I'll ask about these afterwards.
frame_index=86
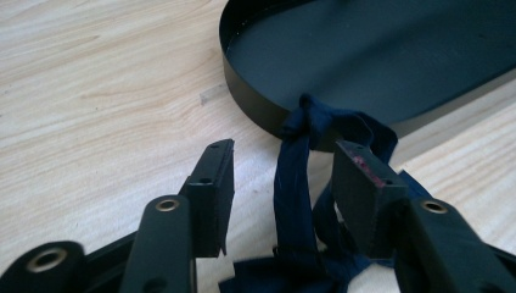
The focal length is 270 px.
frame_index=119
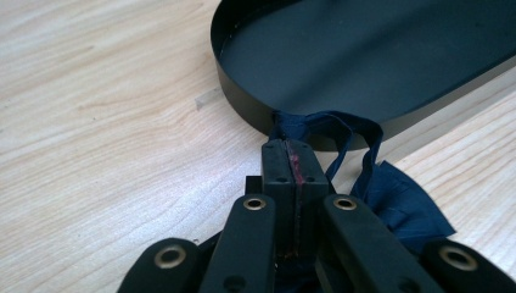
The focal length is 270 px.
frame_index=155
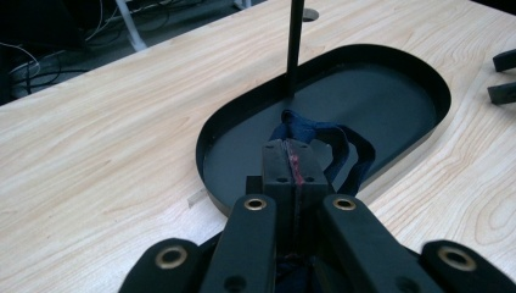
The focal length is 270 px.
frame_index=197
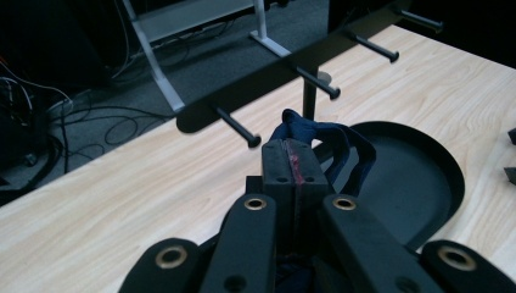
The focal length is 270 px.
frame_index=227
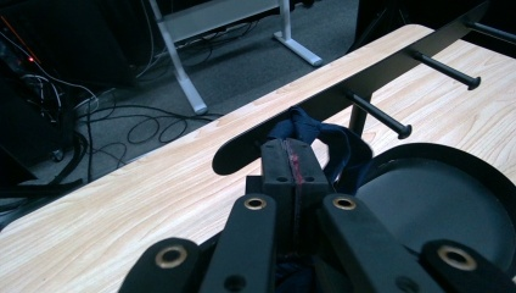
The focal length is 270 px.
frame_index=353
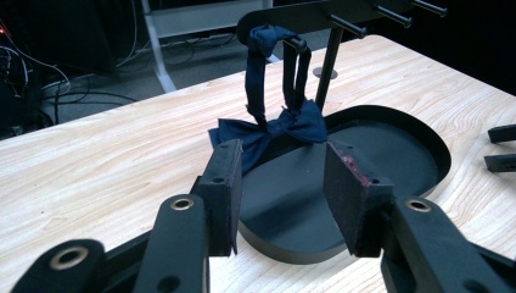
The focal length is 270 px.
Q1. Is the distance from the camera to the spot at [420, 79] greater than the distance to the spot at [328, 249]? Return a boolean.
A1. true

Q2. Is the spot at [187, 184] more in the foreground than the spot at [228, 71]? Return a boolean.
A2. true

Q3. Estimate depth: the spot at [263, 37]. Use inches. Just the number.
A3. 6.9

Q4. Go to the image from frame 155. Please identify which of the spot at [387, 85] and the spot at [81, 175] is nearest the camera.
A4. spot at [81, 175]

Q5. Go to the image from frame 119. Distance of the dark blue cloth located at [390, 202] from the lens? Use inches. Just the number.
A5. 4.7

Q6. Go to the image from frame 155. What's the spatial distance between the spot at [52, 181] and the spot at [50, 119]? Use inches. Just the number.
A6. 3.9

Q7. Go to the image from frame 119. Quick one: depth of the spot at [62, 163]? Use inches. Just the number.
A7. 6.2

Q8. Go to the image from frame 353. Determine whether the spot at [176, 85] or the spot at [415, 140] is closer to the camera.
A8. spot at [415, 140]

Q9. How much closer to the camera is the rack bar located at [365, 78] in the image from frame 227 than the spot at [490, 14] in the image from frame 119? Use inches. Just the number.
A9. 2.2

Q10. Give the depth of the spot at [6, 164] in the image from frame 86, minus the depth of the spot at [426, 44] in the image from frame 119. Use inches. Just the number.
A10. -1.9

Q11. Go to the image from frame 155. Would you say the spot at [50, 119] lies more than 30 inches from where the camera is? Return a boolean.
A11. false

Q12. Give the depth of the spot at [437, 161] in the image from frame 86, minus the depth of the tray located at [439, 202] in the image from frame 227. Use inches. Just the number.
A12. -5.3

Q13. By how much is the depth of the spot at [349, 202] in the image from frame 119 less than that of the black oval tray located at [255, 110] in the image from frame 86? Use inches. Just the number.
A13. 3.3

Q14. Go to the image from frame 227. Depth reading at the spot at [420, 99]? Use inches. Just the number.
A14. 15.9

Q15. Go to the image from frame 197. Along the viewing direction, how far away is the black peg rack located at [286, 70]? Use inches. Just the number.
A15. 7.3

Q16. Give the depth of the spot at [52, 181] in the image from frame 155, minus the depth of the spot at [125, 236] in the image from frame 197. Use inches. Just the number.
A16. -1.9

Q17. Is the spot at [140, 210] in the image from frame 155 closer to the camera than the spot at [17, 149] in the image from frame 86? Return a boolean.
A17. false

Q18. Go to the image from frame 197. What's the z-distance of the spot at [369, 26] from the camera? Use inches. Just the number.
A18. 8.6

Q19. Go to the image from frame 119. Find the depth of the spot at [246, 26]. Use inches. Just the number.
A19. 8.3

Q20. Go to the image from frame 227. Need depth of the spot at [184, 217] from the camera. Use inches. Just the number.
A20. 12.9

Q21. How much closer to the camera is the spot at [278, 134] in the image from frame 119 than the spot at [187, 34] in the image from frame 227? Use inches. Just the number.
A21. 52.9

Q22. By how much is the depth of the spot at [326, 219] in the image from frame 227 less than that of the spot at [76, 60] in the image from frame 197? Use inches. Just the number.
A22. 49.9

